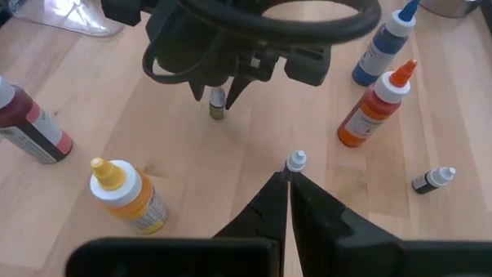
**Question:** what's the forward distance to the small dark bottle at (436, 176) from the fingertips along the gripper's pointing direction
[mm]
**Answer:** around 144 mm

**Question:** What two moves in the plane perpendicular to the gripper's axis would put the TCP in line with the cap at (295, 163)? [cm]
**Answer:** right by 2.3 cm and down by 4.7 cm

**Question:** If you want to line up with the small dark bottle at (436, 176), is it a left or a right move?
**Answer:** right

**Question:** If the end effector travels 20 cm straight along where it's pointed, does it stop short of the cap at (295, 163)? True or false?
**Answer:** false

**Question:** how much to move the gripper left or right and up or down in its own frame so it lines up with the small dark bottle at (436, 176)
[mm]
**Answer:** right by 170 mm and down by 68 mm

